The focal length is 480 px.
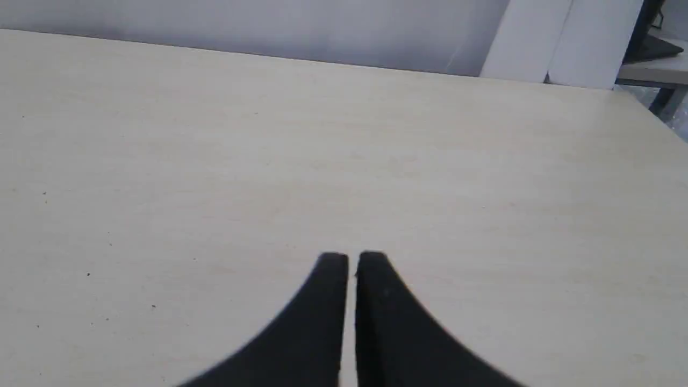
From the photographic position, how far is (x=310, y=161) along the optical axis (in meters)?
0.477

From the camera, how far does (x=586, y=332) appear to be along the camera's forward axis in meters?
0.345

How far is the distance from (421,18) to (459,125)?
0.669ft

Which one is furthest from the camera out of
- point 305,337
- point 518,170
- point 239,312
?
point 518,170

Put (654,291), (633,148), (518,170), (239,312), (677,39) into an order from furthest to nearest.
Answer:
(677,39), (633,148), (518,170), (654,291), (239,312)

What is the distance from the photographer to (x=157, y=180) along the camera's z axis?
419 millimetres

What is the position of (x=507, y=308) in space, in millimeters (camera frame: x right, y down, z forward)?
(119, 93, 353)

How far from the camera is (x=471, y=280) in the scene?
1.219ft

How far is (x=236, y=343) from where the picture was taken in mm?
298

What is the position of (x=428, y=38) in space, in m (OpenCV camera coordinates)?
(0.125, -0.215, 0.720)

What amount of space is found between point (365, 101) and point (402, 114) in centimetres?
5.1

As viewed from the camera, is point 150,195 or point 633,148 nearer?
point 150,195

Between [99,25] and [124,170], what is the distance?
35.0 centimetres

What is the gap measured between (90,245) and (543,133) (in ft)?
1.682

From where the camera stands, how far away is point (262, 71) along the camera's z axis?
635mm

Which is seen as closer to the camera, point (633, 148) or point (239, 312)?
point (239, 312)

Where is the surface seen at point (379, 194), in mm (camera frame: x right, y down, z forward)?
(32, 12, 447)

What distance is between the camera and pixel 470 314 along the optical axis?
0.343 m

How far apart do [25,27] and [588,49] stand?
0.807 meters

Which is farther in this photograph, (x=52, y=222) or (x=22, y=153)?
(x=22, y=153)

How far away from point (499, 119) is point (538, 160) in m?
0.098

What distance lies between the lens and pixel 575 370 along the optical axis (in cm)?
31.7

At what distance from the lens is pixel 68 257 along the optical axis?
0.335 metres
